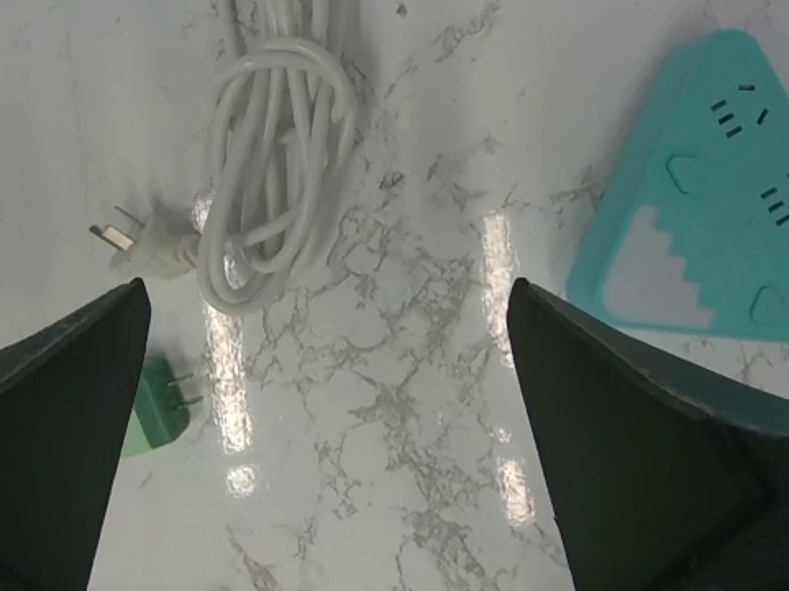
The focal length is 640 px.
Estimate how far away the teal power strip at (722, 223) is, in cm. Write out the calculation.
Real size ≈ 12.5 cm
Opposite edges: (712, 333), (741, 32)
Size in pixels = √((741 - 712)² + (333 - 32)²) = 302 px
Depth = focal length × real size / size in pixels = 640 × 12.5 / 302 = 26.5 cm
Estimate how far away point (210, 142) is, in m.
0.327
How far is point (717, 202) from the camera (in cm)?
26.0
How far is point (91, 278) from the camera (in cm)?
34.1
